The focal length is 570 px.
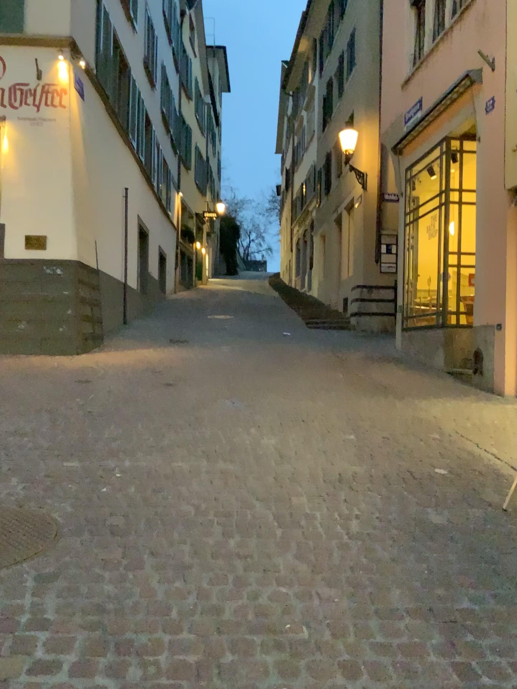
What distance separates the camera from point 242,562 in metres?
2.51

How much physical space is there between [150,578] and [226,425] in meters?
2.52

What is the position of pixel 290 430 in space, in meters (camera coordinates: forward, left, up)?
(4.73, -0.28, -0.78)

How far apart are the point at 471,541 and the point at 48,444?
9.22 feet

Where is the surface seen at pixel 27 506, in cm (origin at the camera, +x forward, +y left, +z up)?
(296, 119, -87)

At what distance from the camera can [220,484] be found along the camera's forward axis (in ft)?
11.2

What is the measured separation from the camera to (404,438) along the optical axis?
180 inches

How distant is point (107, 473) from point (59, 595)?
134cm

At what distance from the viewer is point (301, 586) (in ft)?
7.70

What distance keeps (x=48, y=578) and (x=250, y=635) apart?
87 centimetres

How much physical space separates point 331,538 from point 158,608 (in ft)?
3.24

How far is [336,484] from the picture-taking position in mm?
3525

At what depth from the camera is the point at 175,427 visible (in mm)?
4648

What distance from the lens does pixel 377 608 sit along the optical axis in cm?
223

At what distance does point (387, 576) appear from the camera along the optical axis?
2.47 metres

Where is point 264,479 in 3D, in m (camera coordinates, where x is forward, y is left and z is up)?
(3.56, -0.04, -0.89)

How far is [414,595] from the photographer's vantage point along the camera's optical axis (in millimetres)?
2340
